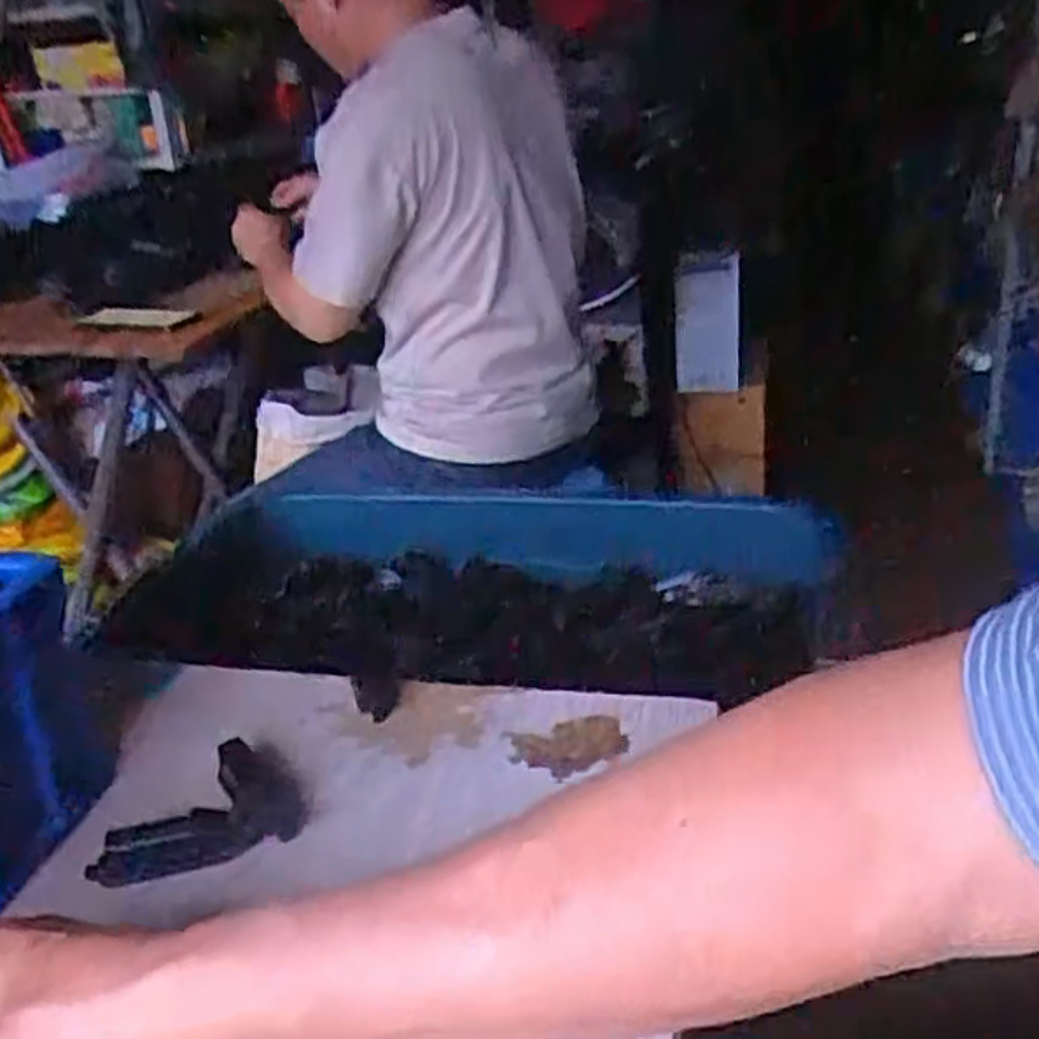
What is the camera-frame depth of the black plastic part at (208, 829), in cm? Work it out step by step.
Edge pixels: (86, 866), (304, 793)
Physical span across the view ≈ 10.6 cm
Span in pixels = sqrt((304 - 86)^2 + (866 - 793)^2) = 230 px
Focal length ≈ 1090 px
Depth = focal length * physical span / span in pixels = 1090 * 10.6 / 230 = 50.2 cm
